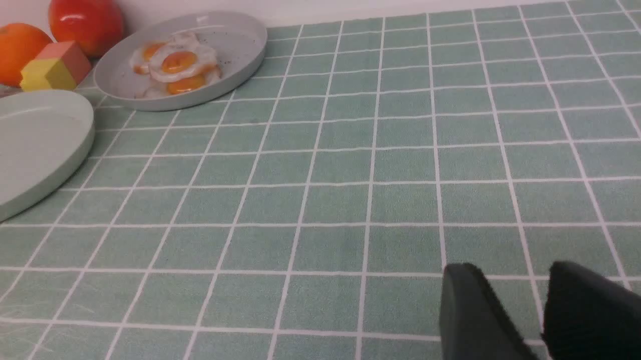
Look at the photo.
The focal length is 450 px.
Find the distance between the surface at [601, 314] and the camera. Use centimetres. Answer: 8.7
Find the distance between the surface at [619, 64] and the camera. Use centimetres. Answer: 39.8
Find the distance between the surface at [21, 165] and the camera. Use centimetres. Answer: 41.1
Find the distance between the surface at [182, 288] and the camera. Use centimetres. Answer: 29.3
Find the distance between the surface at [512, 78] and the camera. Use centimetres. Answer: 40.8
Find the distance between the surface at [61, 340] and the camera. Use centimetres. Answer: 27.7
